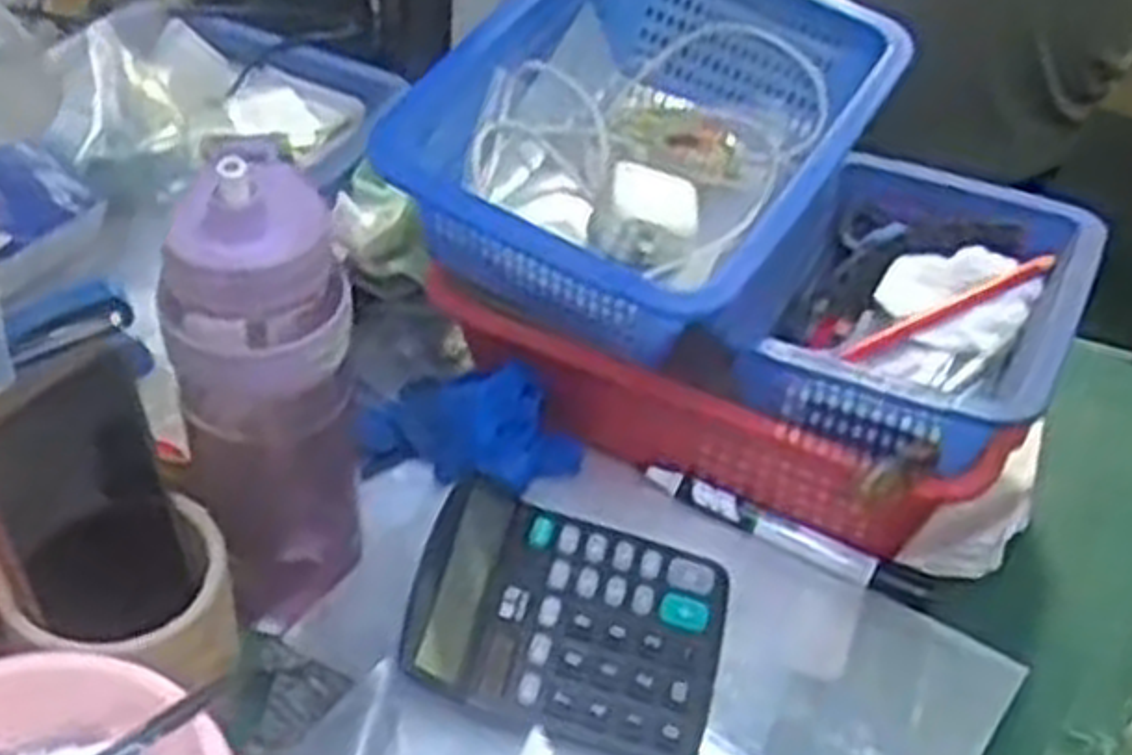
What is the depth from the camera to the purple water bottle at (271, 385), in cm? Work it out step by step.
Edge pixels: (224, 148), (303, 616)
True size across the line of sight ≈ 21.5 cm
Size in pixels = √((303 − 224)² + (616 − 148)²) = 475 px
Focal length ≈ 1450 px
Distance from the camera = focal length × true size ÷ size in pixels = 1450 × 21.5 ÷ 475 = 65.6 cm
